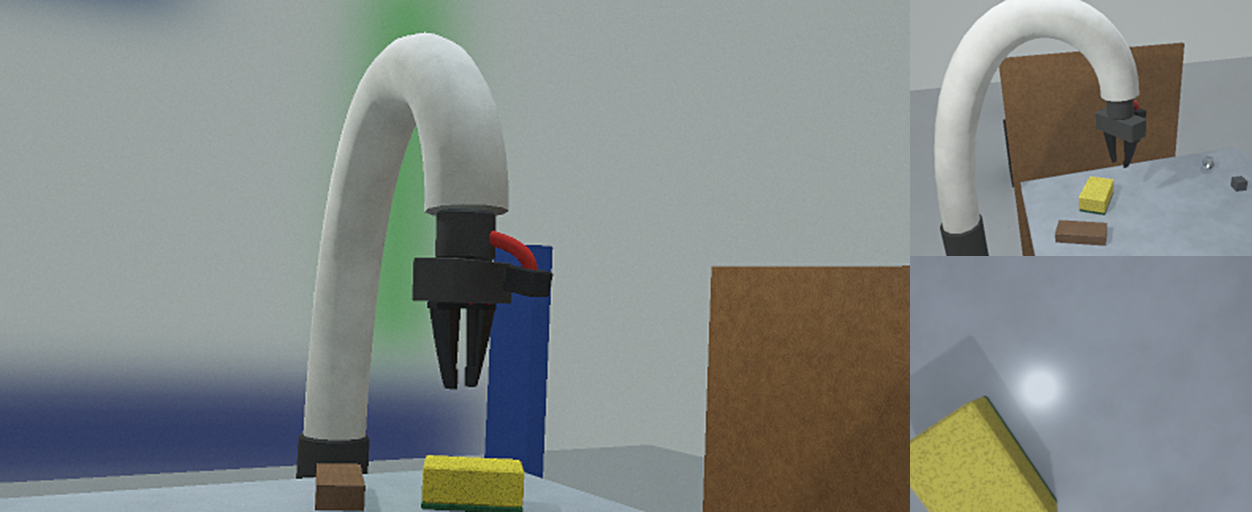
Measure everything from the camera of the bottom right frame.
**Question:** Quick sanity check: the sponge at [977, 482] more than 0.33 metres out from the camera? Reply YES or NO.
**Answer:** NO

**Question:** Quick sanity check: the surface at [1090, 446] more than 0.5 metres out from the camera? Reply YES or NO.
**Answer:** NO

**Question:** Quick sanity check: the surface at [1082, 455] more than 0.3 metres out from the camera? Reply YES or NO.
**Answer:** NO

**Question:** Quick sanity check: the surface at [1211, 396] more than 0.4 metres out from the camera? Reply YES or NO.
**Answer:** NO

**Question:** Quick sanity check: the surface at [1006, 420] more than 0.11 metres out from the camera? Reply YES or NO.
**Answer:** YES

**Question:** Quick sanity check: the surface at [1098, 317] more than 0.1 metres out from the camera? Reply YES or NO.
**Answer:** YES

**Question:** Estimate the camera's range to the surface at [1151, 470]. Use a full sentence.
**Answer:** From the lens, the surface at [1151, 470] is about 0.216 metres away.

**Question:** Give an estimate of the distance between the sponge at [977, 482] and the surface at [1098, 317]. Use a full sentence.
**Answer:** Going straight from the sponge at [977, 482] to the surface at [1098, 317] covers 0.134 metres.

